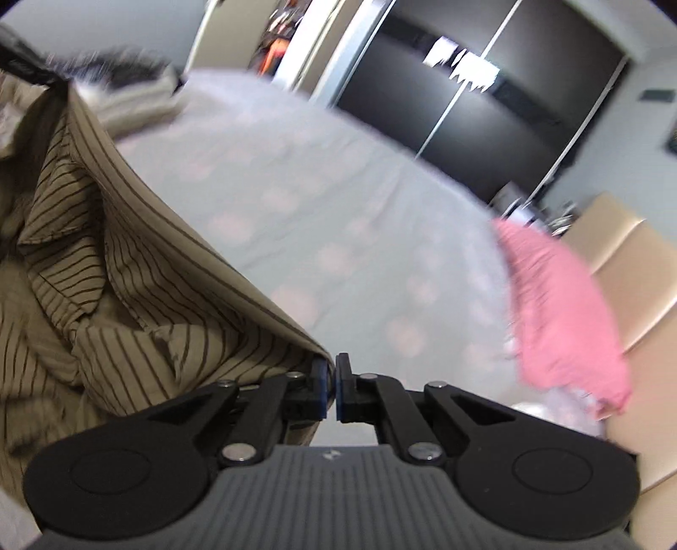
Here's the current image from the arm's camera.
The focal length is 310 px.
As far as I can tell, the point at (x=503, y=309) is 30 inches from the camera.
As far as I can tell, the point at (x=228, y=199) is 20 inches from the camera.
As far as I can tell, the point at (x=252, y=75) is 52 inches from the camera.
As far as I can tell, the point at (x=557, y=79) is 59 inches from the camera.
As far as I can tell, the point at (x=480, y=226) is 45 inches from the camera.
As far as I can tell, the point at (x=504, y=330) is 27 inches from the camera.
The distance from the point at (x=557, y=79) to the point at (x=480, y=226) is 66 inches.
The point at (x=505, y=161) sits 79 inches from the camera.
